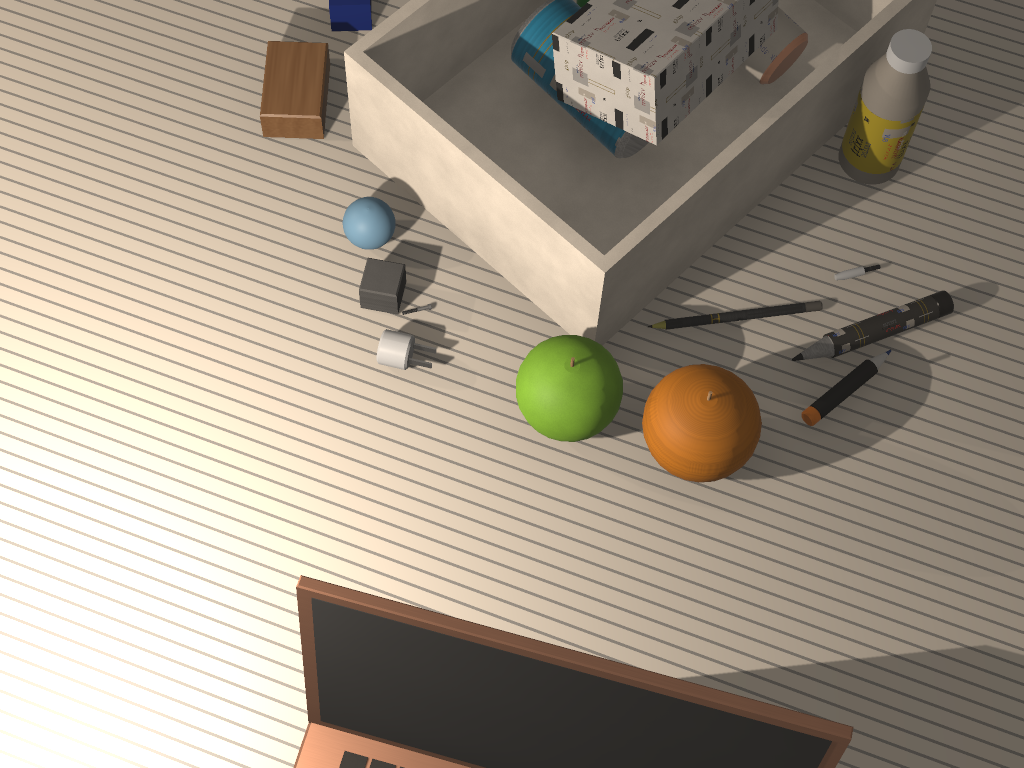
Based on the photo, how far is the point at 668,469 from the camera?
1.219 meters

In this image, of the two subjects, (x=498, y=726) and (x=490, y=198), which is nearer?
(x=498, y=726)

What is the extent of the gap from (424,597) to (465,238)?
28.7 centimetres

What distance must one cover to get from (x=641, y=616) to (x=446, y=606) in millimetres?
135

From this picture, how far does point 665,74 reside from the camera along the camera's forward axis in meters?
1.231

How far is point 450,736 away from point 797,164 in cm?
54.1

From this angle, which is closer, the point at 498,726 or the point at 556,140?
the point at 498,726

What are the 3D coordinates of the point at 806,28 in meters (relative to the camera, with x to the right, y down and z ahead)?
(0.242, -0.292, 1.432)

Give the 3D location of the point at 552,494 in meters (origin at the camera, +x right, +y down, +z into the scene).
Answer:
(0.029, 0.079, 1.243)

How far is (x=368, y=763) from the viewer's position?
1.141 m

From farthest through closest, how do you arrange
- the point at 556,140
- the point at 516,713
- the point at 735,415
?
the point at 556,140 > the point at 735,415 > the point at 516,713

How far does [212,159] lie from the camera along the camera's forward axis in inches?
53.64

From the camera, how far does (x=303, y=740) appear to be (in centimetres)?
114.8

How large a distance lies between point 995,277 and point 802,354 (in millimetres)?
173

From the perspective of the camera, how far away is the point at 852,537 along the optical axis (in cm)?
123.5

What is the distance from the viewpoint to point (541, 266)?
125.8cm

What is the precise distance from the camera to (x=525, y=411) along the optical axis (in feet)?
4.026
